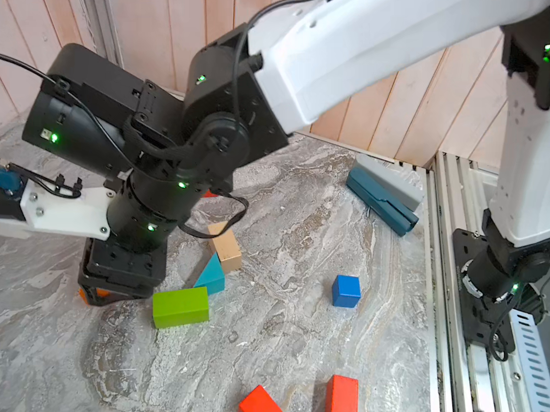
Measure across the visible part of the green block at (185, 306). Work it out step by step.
Actual size ≈ 5.9 cm
Edge pixels: (153, 311), (208, 303)
Size in pixels = √((208 − 153)² + (311 − 303)²) = 56 px
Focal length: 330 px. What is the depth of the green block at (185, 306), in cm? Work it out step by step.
Depth = focal length × actual size ÷ size in pixels = 330 × 5.9 ÷ 56 = 34.8 cm
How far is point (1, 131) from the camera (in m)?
0.516
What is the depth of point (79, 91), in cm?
19.9
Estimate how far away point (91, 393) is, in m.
0.337
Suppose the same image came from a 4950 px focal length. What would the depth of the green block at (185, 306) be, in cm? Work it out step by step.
Depth = focal length × actual size ÷ size in pixels = 4950 × 5.9 ÷ 56 = 521.5 cm
